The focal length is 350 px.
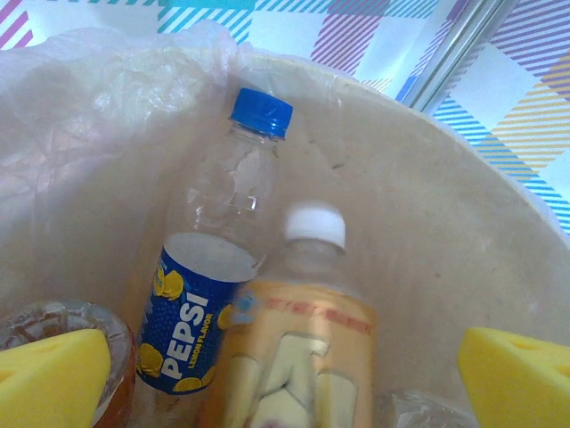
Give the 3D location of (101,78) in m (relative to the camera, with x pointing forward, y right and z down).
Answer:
(0.135, -0.070, -0.053)

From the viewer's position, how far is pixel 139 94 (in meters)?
0.15

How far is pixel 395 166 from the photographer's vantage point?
0.21 m

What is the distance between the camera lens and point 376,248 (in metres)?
0.24

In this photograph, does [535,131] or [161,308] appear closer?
[161,308]

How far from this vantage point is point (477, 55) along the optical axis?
0.50m

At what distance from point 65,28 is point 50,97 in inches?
6.82

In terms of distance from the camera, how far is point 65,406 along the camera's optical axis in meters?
0.08

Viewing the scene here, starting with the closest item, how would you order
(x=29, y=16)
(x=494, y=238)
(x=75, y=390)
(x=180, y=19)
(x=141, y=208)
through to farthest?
1. (x=75, y=390)
2. (x=494, y=238)
3. (x=141, y=208)
4. (x=29, y=16)
5. (x=180, y=19)

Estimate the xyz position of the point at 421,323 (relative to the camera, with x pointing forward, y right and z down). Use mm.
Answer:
(222, 90, 69)

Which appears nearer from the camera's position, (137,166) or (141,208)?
(137,166)

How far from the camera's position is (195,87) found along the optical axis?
0.17 m

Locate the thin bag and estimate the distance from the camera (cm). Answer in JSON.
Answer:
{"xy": [88, 116], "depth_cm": 13.8}

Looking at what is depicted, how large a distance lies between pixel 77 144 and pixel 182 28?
0.651 feet

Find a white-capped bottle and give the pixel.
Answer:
[303,330]

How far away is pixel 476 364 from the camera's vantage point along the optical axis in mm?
86

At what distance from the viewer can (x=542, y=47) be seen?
440 millimetres

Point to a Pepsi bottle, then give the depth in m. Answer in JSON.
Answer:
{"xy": [215, 276], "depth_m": 0.183}

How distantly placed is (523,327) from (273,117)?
161 mm

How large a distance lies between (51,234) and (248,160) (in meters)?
0.10

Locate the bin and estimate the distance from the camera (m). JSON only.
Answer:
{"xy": [444, 241], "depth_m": 0.201}
